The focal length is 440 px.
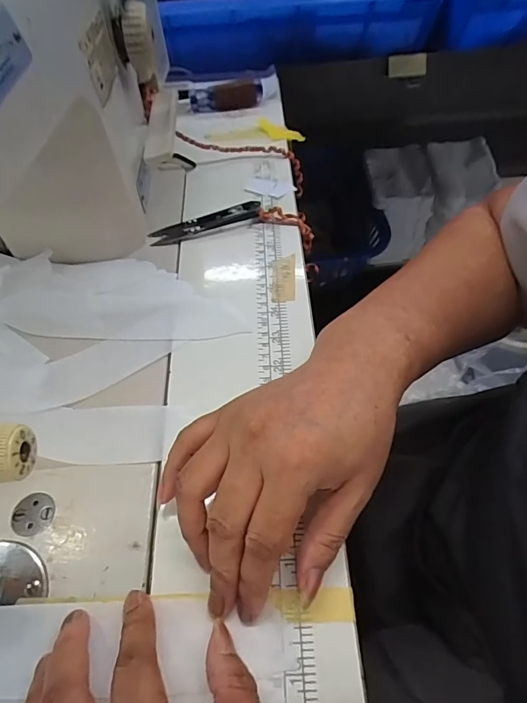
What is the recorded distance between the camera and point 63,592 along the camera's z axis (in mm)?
234

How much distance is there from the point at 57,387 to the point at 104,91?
206 millimetres

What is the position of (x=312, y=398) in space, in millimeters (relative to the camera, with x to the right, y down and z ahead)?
(25, 24, 229)

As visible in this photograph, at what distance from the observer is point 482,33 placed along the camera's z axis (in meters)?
0.579

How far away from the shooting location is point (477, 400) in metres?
0.440

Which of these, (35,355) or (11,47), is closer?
(11,47)

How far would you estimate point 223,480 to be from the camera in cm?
21.6

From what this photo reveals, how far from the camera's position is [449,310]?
290mm

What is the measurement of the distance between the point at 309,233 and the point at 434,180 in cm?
65.1

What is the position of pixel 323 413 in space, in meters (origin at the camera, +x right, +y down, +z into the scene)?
(0.030, 0.031, 0.220)

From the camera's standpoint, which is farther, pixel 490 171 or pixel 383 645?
pixel 490 171

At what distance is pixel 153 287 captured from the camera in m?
0.353

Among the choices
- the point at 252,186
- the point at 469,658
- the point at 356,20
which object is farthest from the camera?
the point at 356,20

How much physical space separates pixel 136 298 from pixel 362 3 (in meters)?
0.475

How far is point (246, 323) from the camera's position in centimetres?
33.5

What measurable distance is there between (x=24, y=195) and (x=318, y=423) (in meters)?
0.272

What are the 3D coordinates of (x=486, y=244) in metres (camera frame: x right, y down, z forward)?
(0.160, -0.077, 0.313)

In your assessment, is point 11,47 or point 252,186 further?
point 252,186

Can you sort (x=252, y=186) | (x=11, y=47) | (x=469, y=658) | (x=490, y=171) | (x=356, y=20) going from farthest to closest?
1. (x=490, y=171)
2. (x=356, y=20)
3. (x=252, y=186)
4. (x=469, y=658)
5. (x=11, y=47)

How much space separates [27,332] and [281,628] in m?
0.268

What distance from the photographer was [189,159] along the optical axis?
1.518 ft

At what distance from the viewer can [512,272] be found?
0.315 metres

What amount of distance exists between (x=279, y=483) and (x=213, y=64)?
62.4 cm
